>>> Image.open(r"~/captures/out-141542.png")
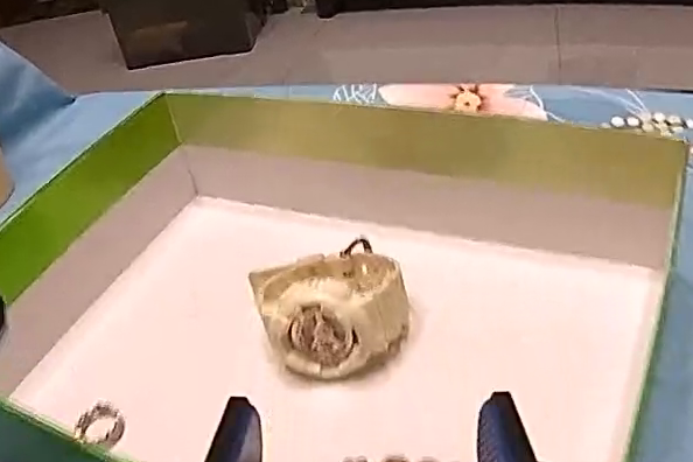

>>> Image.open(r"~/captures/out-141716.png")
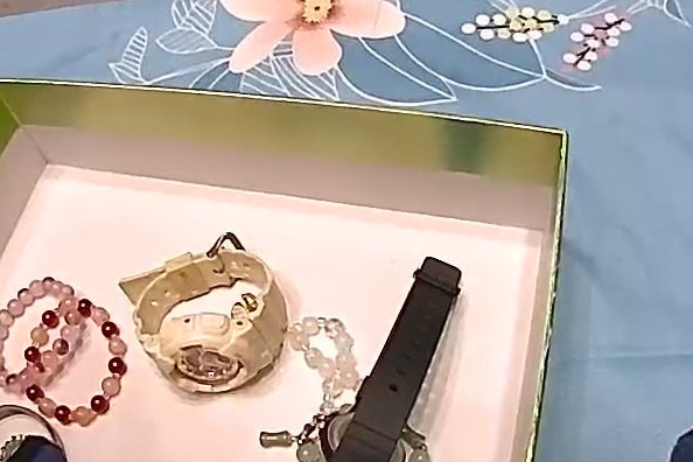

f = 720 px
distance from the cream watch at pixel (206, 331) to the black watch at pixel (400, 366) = 8 centimeters
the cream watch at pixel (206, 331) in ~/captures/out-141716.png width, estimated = 6 centimeters
